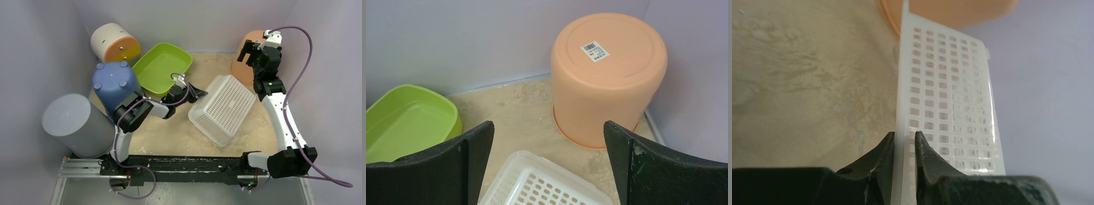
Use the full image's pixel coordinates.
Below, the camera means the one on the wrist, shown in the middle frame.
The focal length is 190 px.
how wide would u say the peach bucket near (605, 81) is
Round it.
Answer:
20 cm
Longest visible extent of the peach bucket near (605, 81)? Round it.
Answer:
31 cm
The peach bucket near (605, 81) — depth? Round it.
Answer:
29 cm
